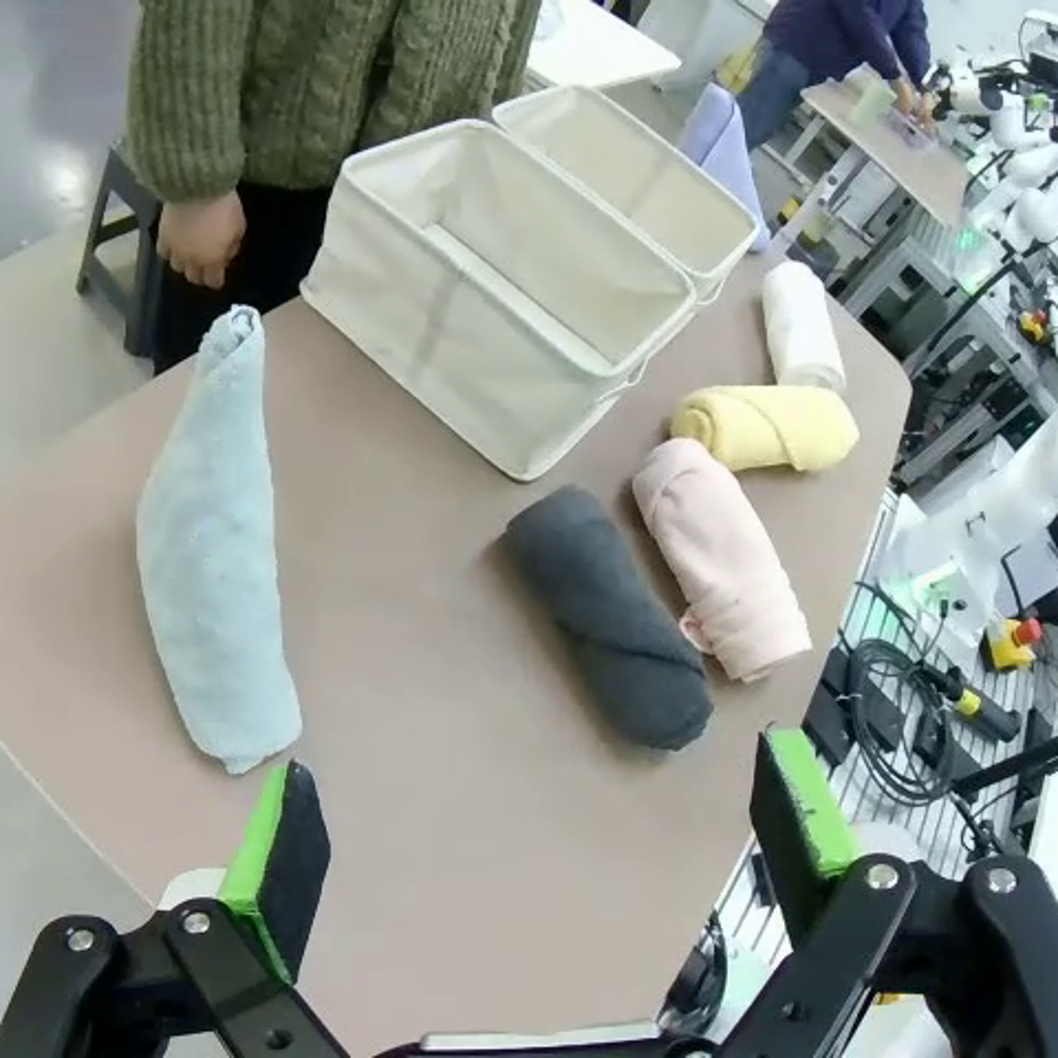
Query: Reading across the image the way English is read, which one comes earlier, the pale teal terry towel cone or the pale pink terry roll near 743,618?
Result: the pale teal terry towel cone
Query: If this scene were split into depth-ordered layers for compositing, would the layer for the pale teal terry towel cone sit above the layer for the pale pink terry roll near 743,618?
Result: yes
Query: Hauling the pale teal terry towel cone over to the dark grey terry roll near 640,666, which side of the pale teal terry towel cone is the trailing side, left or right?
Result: left
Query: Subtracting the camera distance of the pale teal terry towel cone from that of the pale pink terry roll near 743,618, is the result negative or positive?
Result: positive
